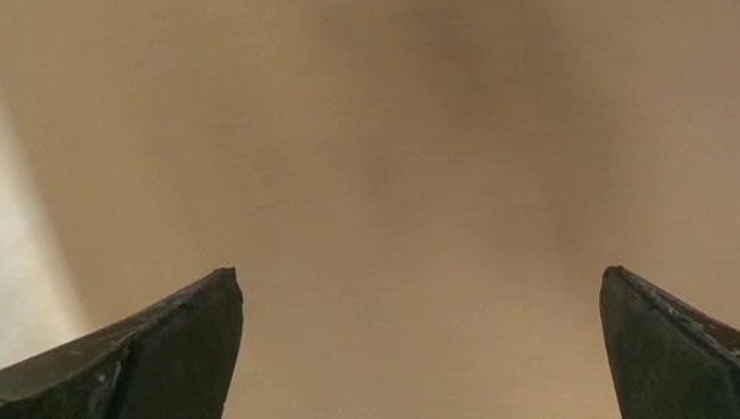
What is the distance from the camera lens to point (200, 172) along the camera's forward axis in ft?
0.775

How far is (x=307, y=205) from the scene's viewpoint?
0.226 m

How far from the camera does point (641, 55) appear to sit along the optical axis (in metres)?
0.180

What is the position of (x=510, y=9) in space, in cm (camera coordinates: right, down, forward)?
(4.4, -6.2, 18.9)

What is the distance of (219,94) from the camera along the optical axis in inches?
8.92

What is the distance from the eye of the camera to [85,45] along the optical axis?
0.239 meters

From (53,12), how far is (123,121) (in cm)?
4.7

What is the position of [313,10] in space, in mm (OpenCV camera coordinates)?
(-19, -66, 209)

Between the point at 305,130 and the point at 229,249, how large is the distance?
5.6cm

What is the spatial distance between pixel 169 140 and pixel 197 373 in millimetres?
134

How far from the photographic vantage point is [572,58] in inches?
7.35

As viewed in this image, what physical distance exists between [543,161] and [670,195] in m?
0.041

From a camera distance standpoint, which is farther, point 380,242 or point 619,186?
point 380,242

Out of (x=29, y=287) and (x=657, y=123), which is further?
(x=29, y=287)

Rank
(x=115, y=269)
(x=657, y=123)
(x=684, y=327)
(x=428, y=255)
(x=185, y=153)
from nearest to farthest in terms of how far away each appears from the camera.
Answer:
(x=684, y=327)
(x=657, y=123)
(x=428, y=255)
(x=185, y=153)
(x=115, y=269)

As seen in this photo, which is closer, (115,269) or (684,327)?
(684,327)

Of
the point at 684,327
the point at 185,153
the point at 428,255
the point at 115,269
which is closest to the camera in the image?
the point at 684,327

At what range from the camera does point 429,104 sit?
20.4 cm

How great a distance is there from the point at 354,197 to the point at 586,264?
0.270 ft

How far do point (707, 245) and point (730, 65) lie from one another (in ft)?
0.184

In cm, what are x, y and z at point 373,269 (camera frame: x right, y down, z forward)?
(0.2, 2.1, 22.4)

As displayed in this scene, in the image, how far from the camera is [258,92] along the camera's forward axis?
0.727 ft

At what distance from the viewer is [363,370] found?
0.773 feet
